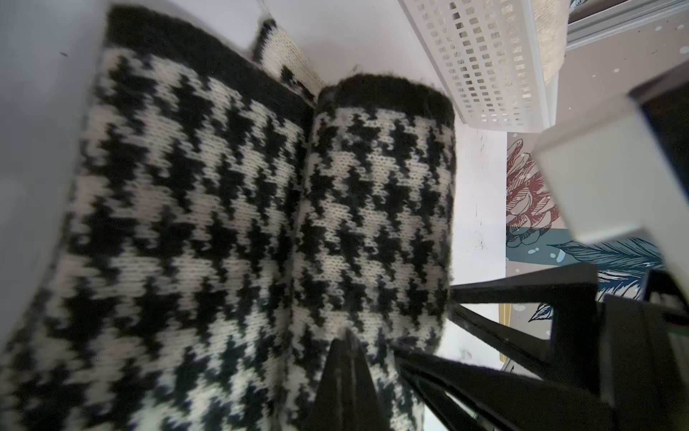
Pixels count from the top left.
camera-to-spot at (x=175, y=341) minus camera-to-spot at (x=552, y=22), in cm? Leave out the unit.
-18.0
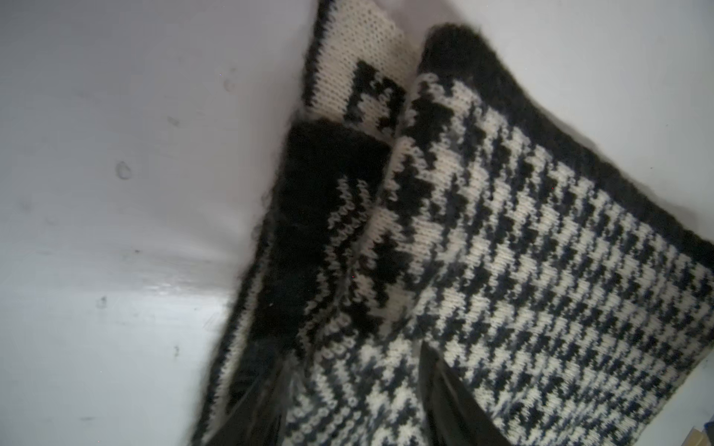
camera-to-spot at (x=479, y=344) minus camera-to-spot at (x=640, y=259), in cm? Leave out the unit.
-3.8
